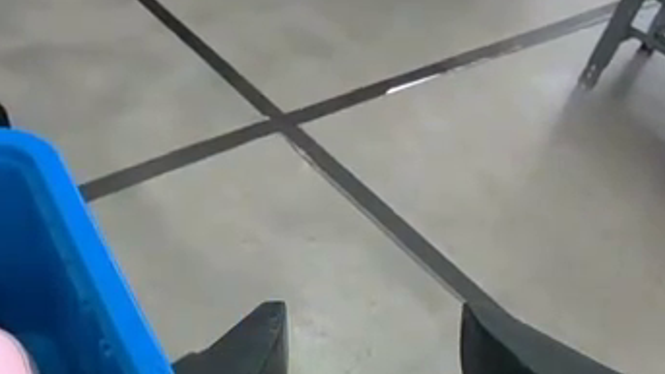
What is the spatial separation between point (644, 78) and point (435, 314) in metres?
1.989

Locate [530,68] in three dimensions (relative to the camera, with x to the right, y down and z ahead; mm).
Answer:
(892, -532, 2883)

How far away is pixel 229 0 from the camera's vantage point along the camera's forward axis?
2810 mm

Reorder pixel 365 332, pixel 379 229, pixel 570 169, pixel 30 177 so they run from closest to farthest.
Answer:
pixel 30 177 < pixel 365 332 < pixel 379 229 < pixel 570 169

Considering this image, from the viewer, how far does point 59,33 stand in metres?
2.369

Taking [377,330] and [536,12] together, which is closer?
[377,330]

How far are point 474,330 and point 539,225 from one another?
2.086 metres

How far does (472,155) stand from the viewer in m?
2.296

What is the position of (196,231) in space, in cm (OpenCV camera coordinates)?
(-38.1, 12.6, 176.4)

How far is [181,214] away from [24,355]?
4.698 ft

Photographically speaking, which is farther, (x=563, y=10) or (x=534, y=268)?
(x=563, y=10)

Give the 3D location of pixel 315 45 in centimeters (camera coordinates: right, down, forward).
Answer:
(-7.4, -58.6, 266.3)

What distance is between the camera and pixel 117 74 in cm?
224.5

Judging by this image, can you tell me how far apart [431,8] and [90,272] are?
9.908ft

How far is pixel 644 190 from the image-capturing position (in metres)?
2.333

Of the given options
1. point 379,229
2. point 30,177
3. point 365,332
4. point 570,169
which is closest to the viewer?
point 30,177

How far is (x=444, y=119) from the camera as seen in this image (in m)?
2.433

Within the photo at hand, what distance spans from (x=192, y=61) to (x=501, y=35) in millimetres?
1521

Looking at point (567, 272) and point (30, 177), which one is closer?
point (30, 177)

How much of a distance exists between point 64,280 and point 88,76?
1998 mm

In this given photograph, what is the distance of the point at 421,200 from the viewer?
205.4 centimetres

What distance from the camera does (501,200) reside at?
2135 millimetres

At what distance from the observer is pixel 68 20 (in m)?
2.453
